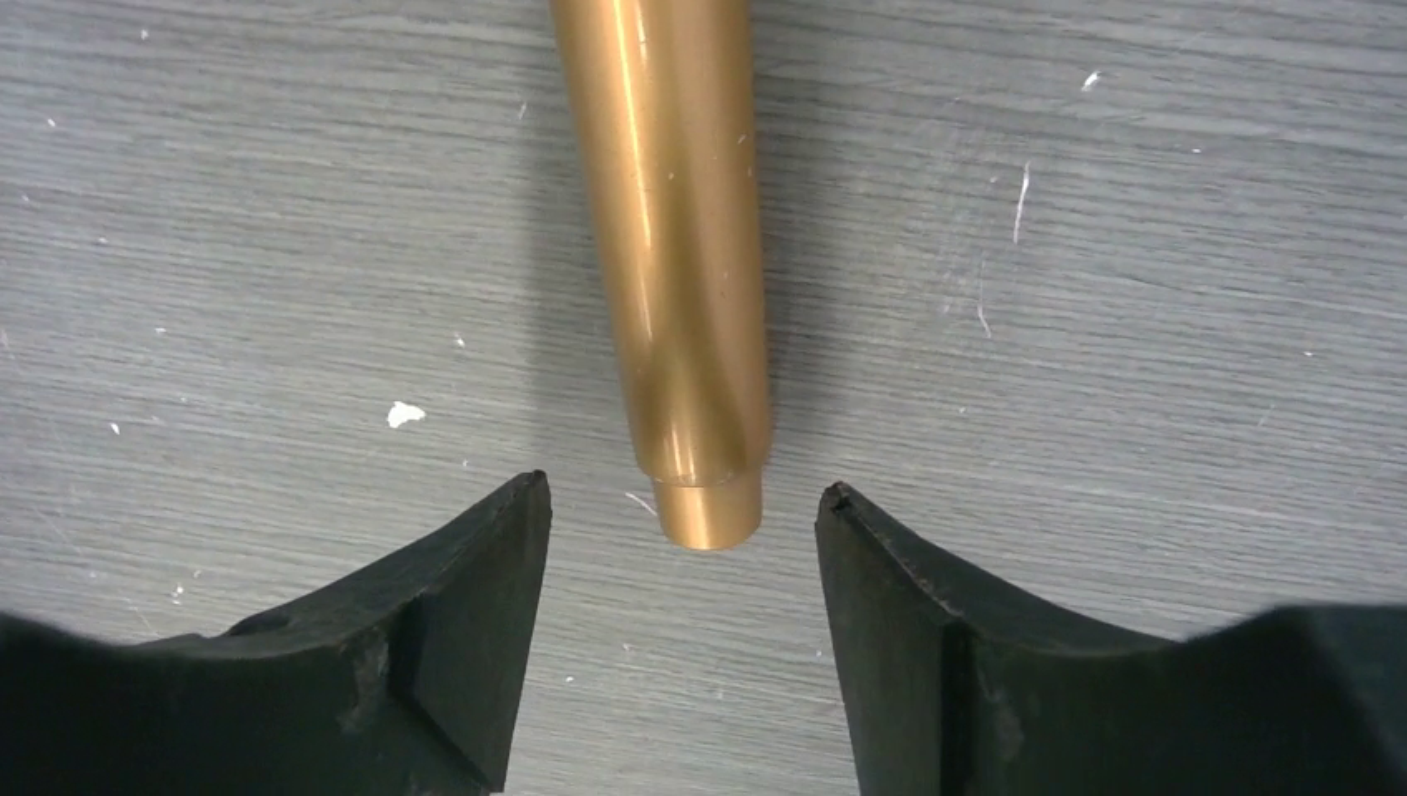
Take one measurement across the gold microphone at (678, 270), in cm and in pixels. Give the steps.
True size ≈ 3.0 cm
Endpoints: (604, 277), (760, 264)
Apparent size = √((760 - 604)² + (277 - 264)²) = 157 px
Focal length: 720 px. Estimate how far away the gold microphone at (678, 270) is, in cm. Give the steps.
Depth = focal length × true size / apparent size = 720 × 3.0 / 157 = 13.8 cm
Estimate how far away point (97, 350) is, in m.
0.182
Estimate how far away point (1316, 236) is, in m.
0.147
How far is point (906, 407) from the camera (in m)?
0.171
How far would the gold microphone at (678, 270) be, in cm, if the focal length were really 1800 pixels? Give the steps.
Depth = focal length × true size / apparent size = 1800 × 3.0 / 157 = 34.4 cm
